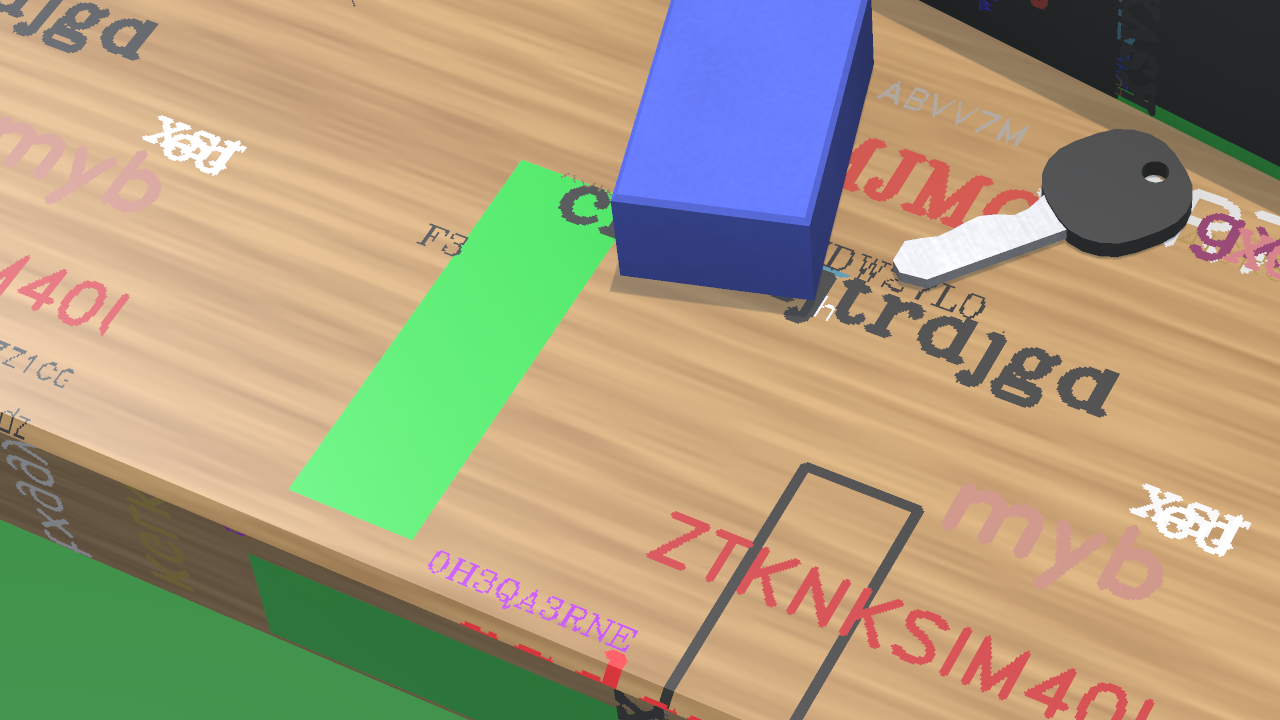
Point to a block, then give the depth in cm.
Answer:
(743, 143), 51.8 cm

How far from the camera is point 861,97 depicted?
541mm

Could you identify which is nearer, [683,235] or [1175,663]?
[1175,663]

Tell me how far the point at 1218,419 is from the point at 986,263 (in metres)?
0.042

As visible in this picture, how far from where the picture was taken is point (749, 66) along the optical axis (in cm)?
52.7

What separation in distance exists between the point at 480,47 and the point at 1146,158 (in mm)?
104

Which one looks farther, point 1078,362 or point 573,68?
point 573,68

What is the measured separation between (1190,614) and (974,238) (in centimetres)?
6.9

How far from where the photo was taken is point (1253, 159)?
1.739 ft

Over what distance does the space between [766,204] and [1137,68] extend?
0.206 ft

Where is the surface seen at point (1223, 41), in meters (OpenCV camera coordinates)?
(0.083, -0.045, 0.516)

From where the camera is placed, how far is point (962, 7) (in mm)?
550

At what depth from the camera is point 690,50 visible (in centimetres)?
53.0

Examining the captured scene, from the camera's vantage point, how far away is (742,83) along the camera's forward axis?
52.5cm

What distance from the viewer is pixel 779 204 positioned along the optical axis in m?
0.511

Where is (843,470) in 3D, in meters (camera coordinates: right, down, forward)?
(0.028, 0.015, 0.505)

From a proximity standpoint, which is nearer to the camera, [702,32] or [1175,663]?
[1175,663]

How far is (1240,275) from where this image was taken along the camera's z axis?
52.0 cm
